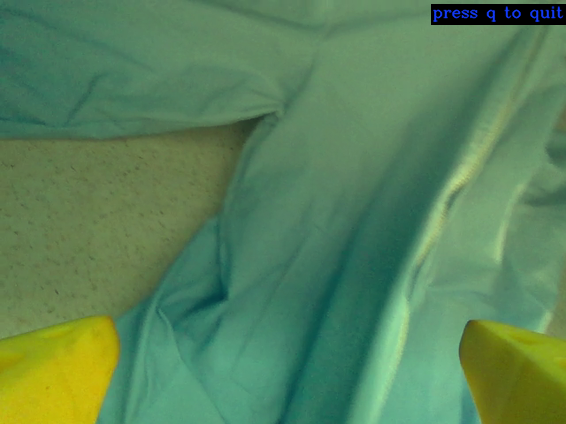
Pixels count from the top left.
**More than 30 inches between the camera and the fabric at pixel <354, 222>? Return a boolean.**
false

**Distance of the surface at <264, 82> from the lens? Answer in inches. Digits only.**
13.4

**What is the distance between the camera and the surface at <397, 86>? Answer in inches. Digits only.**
15.0

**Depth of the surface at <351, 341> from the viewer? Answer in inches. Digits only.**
10.7

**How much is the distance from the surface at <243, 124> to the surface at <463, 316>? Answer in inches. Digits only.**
12.0

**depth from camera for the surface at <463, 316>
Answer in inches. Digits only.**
13.9

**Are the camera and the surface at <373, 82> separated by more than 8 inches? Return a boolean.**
true

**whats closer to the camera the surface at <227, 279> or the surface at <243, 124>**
surface at <227, 279>

